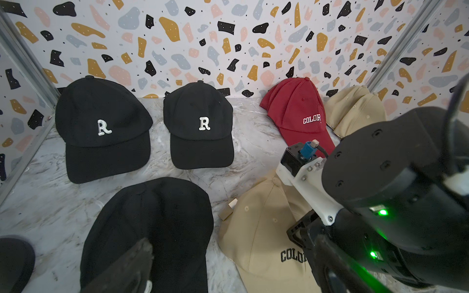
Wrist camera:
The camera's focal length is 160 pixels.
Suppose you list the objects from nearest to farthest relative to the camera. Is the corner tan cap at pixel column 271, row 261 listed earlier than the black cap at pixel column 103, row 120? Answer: yes
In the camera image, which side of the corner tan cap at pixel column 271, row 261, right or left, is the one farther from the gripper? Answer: right
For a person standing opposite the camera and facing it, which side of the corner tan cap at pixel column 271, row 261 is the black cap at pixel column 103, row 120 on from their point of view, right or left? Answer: right
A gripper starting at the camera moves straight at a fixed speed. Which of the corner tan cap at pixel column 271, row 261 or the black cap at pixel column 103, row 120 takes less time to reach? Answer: the corner tan cap
